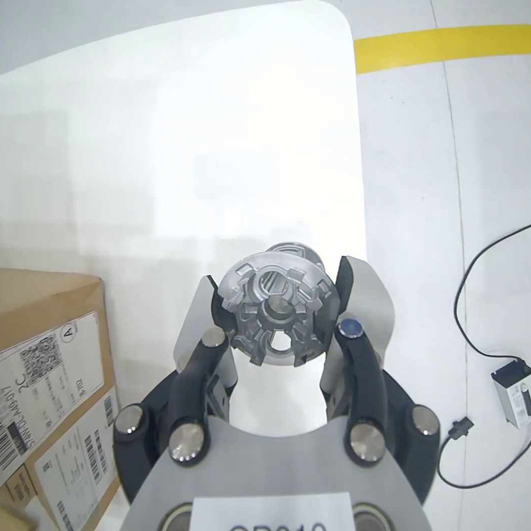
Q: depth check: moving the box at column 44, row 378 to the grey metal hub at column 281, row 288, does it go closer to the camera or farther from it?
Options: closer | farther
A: closer
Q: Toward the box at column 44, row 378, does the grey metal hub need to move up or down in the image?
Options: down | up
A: down
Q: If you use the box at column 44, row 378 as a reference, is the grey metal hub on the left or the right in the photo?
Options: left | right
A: right
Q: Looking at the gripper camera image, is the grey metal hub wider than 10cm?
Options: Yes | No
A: No
